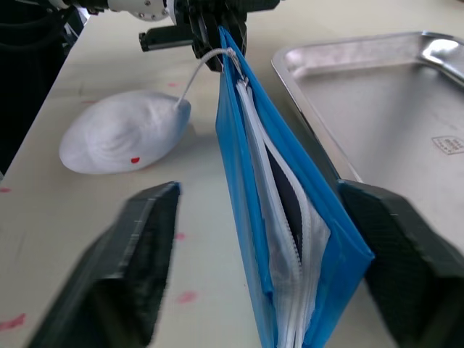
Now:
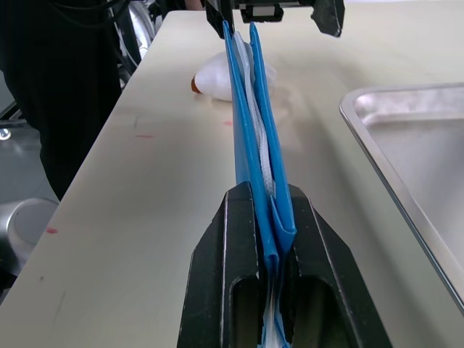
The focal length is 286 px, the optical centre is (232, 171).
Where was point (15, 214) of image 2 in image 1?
out of view
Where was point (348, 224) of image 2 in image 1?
hidden
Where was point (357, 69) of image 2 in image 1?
[295, 29]
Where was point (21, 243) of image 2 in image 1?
out of view
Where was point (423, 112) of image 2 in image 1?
[347, 64]
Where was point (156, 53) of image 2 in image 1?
[98, 20]
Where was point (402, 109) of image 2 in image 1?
[329, 62]
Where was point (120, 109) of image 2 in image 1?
[64, 77]
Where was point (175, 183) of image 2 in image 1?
hidden
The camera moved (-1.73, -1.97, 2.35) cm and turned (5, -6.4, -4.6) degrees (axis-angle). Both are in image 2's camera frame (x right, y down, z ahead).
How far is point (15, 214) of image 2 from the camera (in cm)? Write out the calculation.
In image 1: out of view, so can't triangulate
Estimated depth ≈ 32.9 cm
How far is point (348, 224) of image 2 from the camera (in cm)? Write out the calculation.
In image 1: hidden, so can't triangulate
Estimated depth ≈ 18.3 cm
